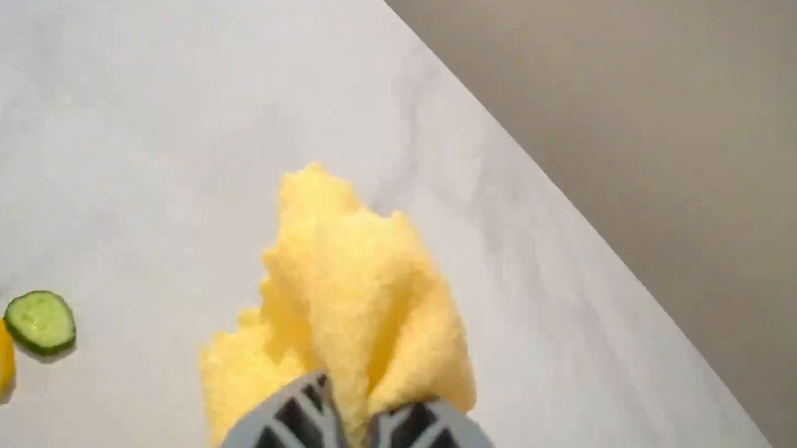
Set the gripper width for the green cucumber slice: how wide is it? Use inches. 1.0 inches
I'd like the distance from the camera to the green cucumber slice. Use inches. 8.3 inches
